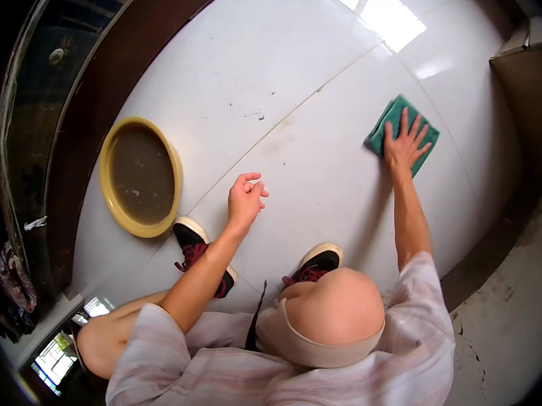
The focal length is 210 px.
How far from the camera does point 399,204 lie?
15.79 inches

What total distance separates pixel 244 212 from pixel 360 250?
37.4cm

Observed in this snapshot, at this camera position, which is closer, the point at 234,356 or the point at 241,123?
the point at 234,356

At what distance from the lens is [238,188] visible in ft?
1.368

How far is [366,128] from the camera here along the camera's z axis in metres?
0.459

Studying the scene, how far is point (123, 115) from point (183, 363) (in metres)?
0.735

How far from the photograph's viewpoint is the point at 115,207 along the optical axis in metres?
0.533

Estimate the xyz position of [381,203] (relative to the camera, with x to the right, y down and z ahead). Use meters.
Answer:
(0.307, 0.005, 0.519)

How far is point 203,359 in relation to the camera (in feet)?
0.776

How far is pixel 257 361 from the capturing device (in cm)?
23.5

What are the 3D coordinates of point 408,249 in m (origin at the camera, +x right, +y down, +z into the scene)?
(0.271, 0.095, 0.339)

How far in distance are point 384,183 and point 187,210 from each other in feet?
1.894

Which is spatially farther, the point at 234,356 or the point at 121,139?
the point at 121,139

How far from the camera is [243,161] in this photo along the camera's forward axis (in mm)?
539

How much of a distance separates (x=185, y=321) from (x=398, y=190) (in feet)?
1.701

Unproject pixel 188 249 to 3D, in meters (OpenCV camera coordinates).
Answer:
(-0.246, 0.138, 0.574)

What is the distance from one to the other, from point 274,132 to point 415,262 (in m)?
0.437

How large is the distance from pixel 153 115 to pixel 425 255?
0.797 meters

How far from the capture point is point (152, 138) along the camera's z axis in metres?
0.466

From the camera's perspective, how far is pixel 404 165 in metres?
0.427
